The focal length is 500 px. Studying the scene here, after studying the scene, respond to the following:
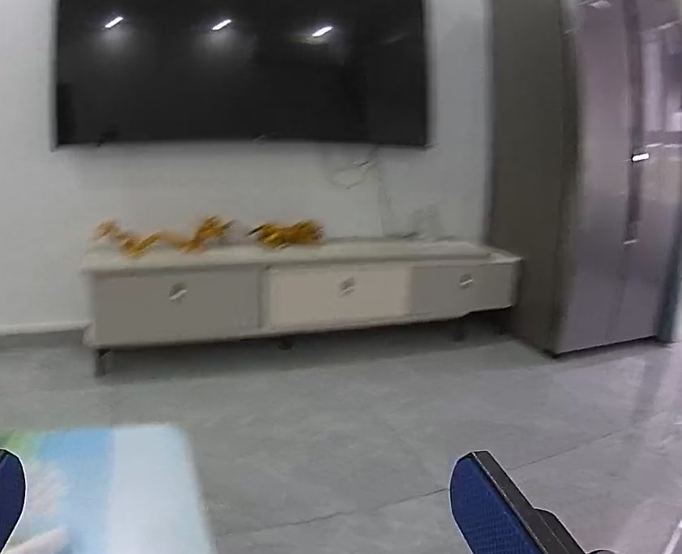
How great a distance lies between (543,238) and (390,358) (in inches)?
34.26

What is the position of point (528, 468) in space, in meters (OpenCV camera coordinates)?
(0.535, 0.502, 1.238)

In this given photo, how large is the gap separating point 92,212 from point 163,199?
0.284 metres

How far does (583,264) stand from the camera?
1.972 meters

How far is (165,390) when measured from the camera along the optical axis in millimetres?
1537

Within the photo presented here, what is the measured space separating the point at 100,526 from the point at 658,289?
2681mm

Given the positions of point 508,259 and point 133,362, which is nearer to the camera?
point 133,362

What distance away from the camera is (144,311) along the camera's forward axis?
1.635 m

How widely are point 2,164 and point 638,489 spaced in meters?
2.405

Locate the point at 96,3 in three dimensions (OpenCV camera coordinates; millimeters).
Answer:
(-844, -1047, 1502)

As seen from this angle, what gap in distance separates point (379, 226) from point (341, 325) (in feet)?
1.732

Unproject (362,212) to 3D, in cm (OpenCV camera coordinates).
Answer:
(9.6, -27.9, 219.1)

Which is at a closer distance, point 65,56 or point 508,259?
point 65,56

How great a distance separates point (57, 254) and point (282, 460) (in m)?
1.234

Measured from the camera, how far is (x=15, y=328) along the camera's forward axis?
172.5 centimetres

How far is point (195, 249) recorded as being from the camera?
180.2 centimetres

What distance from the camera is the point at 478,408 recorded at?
1.560 meters

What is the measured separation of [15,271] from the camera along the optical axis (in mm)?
1688

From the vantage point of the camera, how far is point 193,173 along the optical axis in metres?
1.870

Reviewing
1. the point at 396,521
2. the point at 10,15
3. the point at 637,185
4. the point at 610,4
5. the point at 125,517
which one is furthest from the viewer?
the point at 637,185

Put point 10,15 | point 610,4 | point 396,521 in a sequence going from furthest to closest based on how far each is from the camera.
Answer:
point 610,4
point 10,15
point 396,521

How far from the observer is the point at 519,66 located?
6.798ft

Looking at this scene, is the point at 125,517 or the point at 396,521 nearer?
the point at 125,517
